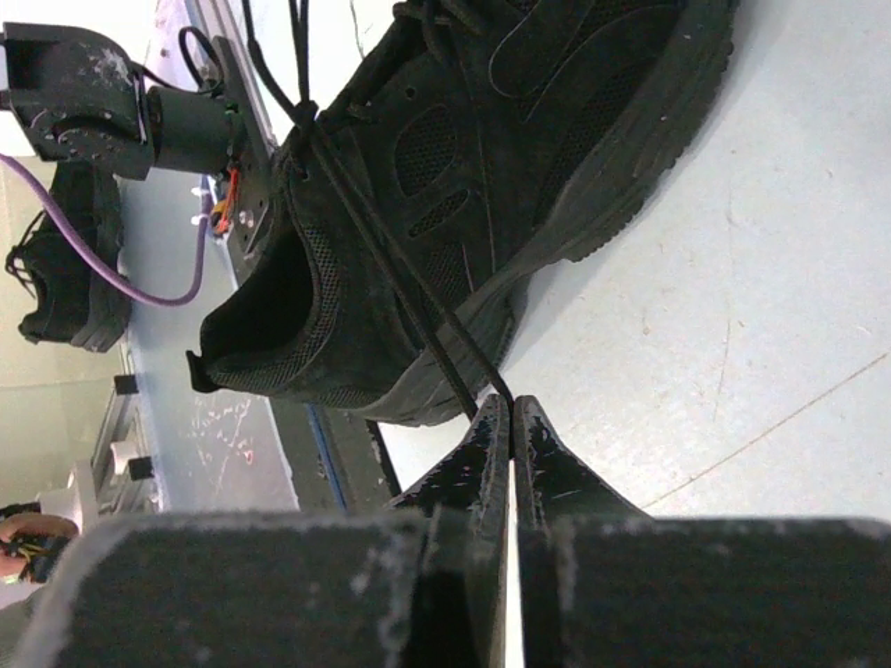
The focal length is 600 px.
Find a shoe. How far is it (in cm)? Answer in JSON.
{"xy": [511, 121], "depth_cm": 18.9}
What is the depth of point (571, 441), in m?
0.257
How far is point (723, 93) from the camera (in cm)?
20.2
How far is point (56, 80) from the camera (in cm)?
38.8
